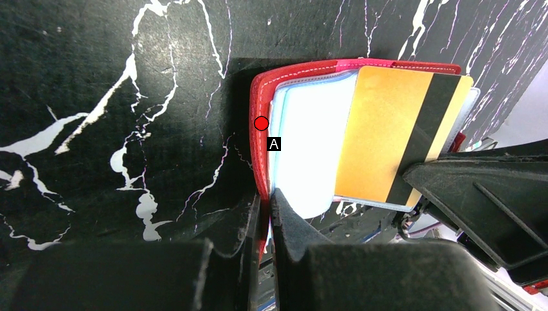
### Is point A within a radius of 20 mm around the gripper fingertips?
Nope.

